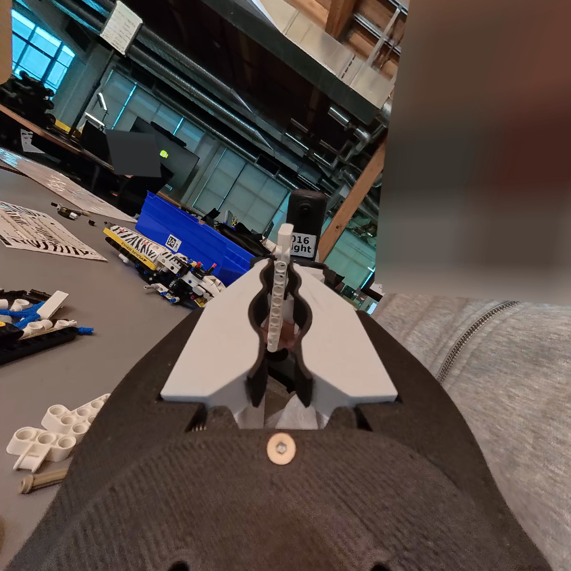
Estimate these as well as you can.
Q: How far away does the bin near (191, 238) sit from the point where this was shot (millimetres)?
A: 567 millimetres.
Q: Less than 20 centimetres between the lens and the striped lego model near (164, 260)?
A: No.
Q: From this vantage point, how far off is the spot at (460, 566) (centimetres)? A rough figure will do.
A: 4 centimetres.
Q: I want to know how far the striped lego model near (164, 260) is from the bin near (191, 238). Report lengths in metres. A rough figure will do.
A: 0.24 metres.
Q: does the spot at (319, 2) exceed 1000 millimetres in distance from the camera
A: Yes.
